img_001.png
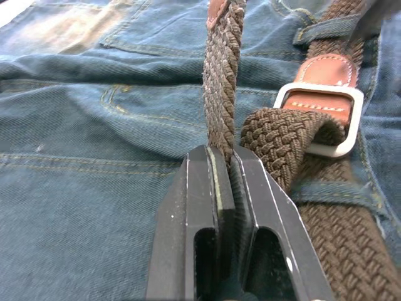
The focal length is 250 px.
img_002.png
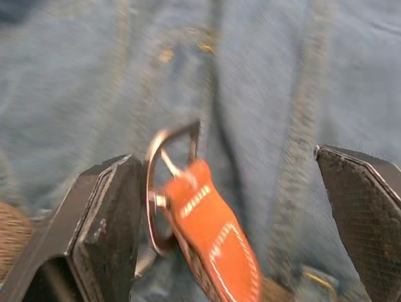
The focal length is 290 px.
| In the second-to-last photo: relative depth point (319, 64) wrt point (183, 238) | 4 in |
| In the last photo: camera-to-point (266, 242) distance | 5 in |
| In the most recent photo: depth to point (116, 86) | 7 in |
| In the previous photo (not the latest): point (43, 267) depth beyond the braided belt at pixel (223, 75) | 2 in |
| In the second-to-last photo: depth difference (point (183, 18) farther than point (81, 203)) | 5 in |
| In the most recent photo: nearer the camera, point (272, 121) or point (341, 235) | point (341, 235) |
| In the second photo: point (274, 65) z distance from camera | 7 in |
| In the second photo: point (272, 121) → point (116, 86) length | 4 in |
